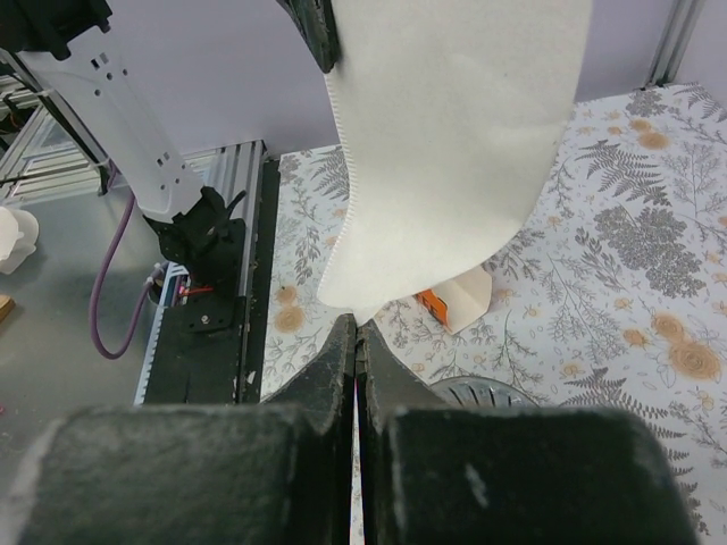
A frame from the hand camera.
the spot at pixel (x=592, y=254) distance from viewpoint (inches)	21.8
the spot at pixel (x=64, y=162) depth (from camera) (inches)	35.4
camera depth of the spot at pixel (x=551, y=216) (inches)	23.8
